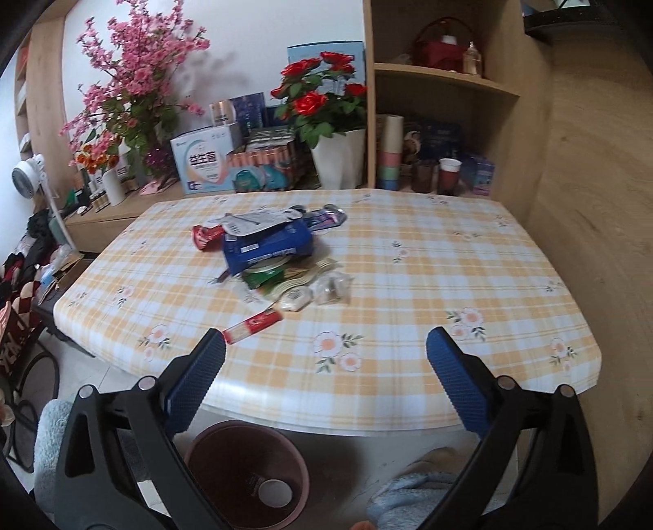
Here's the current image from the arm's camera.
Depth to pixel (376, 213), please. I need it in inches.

It's 22.4 inches away.

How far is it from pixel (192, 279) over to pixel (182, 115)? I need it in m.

Approximately 1.007 meters.

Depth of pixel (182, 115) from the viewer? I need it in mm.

Close to 927 millimeters.

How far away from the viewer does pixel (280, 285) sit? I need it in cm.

37.4 centimeters from the camera.

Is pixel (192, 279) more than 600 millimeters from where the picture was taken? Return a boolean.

False

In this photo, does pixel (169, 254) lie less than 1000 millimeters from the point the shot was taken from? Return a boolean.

True

